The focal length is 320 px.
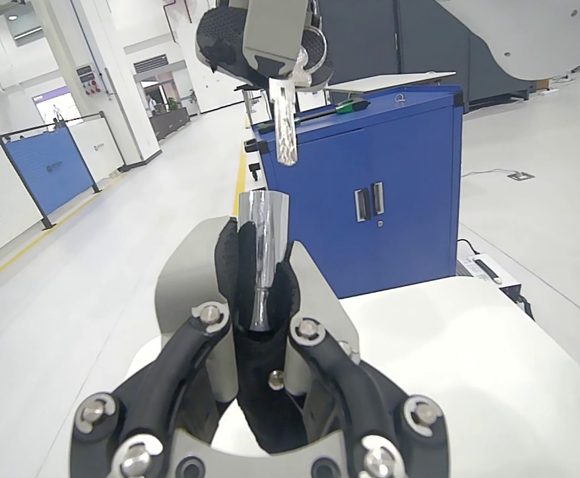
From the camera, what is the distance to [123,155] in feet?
18.22

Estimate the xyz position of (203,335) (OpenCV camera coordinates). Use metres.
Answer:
(-0.022, 0.025, 0.079)

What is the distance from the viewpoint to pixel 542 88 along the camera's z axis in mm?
4529

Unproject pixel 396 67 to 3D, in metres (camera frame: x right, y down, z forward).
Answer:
(1.293, -2.090, 3.966)

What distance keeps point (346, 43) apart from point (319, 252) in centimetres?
366.8

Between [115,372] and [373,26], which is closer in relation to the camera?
[115,372]

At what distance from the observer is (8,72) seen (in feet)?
16.29

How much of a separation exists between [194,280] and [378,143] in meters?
1.00

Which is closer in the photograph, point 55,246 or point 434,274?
point 434,274

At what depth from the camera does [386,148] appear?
3.289ft

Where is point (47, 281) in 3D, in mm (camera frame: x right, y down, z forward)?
(-1932, 333, 2309)

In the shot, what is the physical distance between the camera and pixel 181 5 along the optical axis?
6.07m

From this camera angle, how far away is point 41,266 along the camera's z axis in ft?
8.54

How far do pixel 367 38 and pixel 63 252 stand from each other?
13.417ft

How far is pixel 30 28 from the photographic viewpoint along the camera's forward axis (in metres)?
4.71

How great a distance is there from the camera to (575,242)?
5.194 ft

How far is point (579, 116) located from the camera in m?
3.16

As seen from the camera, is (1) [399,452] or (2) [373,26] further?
(2) [373,26]

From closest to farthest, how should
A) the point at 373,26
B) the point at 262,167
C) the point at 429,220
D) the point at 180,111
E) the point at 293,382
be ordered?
the point at 293,382, the point at 262,167, the point at 429,220, the point at 373,26, the point at 180,111

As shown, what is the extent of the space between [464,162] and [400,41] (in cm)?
195.5

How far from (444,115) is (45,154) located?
15.147ft

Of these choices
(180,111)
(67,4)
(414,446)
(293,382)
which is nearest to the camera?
(414,446)

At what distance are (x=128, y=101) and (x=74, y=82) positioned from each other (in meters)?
0.88
